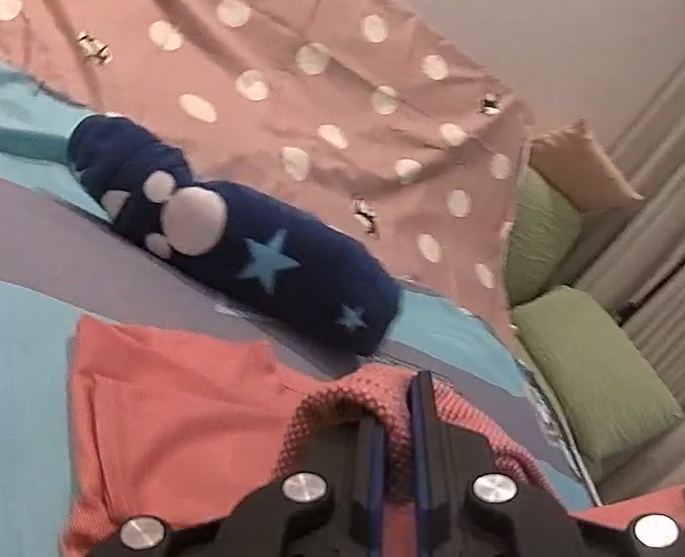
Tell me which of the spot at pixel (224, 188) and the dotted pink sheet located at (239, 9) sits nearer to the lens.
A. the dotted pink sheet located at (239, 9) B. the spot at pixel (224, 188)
B

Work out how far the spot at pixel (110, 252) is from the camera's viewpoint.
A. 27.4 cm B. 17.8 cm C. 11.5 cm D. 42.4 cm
D

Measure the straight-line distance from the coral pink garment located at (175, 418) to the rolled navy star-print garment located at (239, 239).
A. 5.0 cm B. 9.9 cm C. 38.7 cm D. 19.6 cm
D

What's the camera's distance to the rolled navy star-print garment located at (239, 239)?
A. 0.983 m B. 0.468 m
B

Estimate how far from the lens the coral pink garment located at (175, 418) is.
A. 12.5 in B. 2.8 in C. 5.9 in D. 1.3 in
A

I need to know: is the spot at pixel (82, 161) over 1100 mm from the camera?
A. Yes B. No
B

